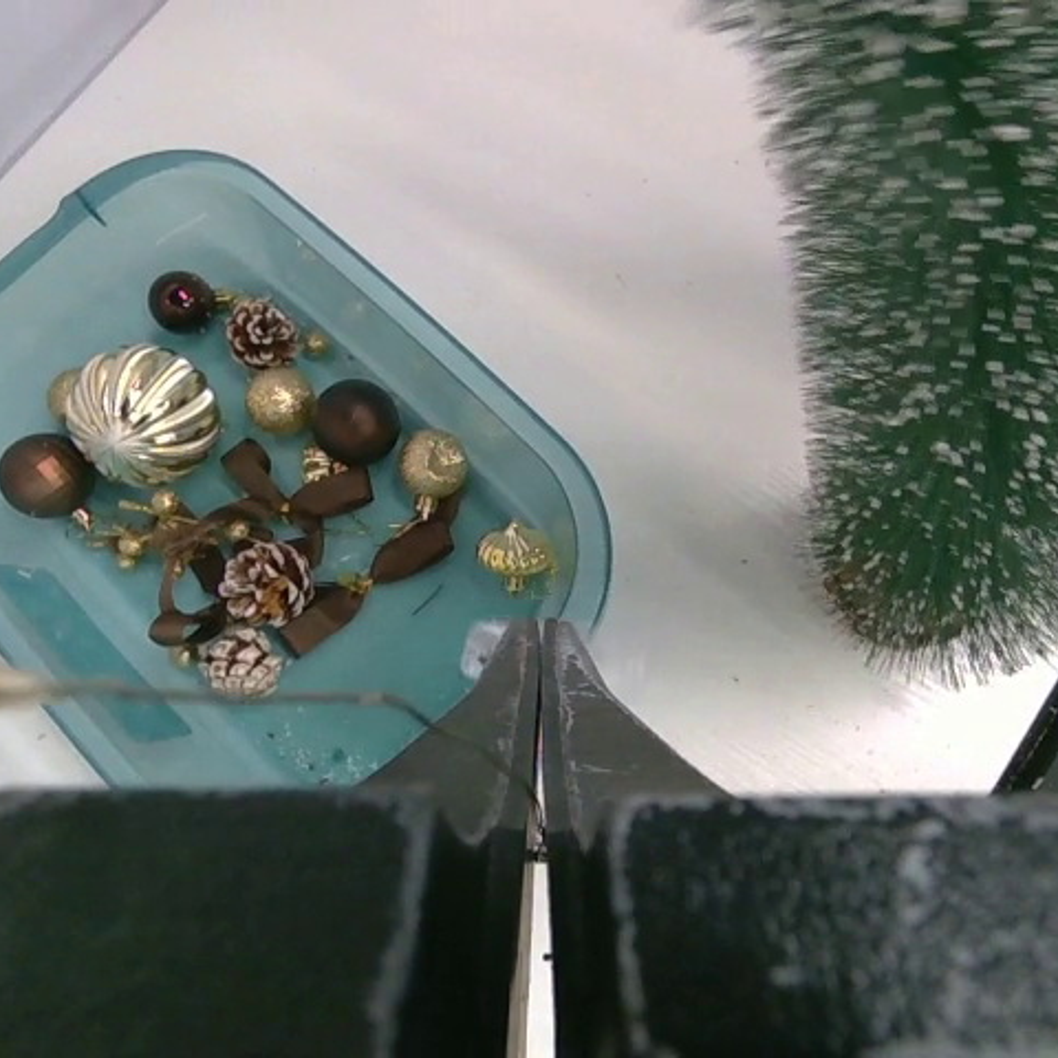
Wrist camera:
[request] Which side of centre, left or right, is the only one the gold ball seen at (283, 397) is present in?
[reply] Left
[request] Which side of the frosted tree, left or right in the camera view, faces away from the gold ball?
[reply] Right
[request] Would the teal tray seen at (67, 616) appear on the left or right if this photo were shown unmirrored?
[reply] Left
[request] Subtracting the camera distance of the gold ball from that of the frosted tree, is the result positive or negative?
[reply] Negative
